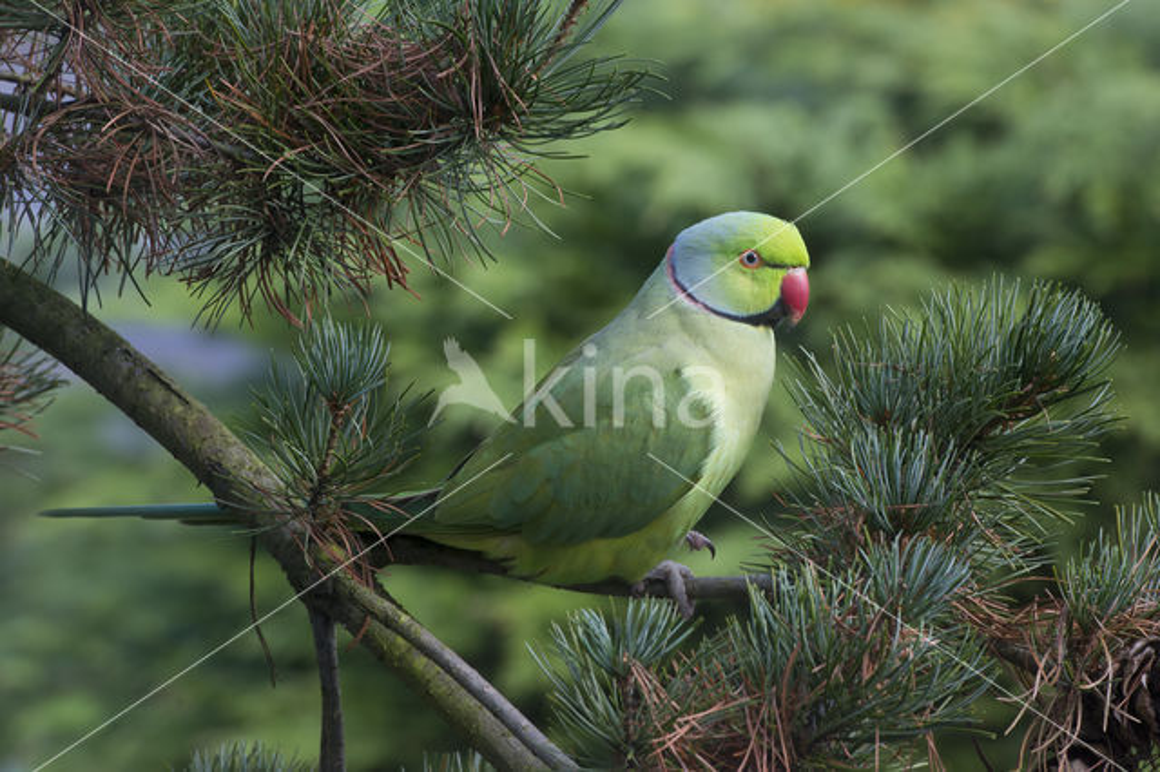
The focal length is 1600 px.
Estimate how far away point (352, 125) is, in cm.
64.7
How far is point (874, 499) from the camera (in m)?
0.624
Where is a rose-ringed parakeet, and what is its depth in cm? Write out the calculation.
Location: (628, 419)
Endpoints: (57, 511), (807, 261)
Apparent span = √((807 - 57)² + (511 - 261)²) = 791 px
Real span ≈ 38.3 cm
Distance from the camera = focal length · real span / apparent span = 1600 · 38.3 / 791 = 77.5 cm
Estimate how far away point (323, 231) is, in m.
0.683
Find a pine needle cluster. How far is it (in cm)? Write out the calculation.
Location: (332, 430)
Endpoints: (323, 542), (338, 323)
Apparent span = √((338 - 323)² + (542 - 323)²) = 220 px
Real span ≈ 8.8 cm
Distance from the camera = focal length · real span / apparent span = 1600 · 8.8 / 220 = 64.0 cm
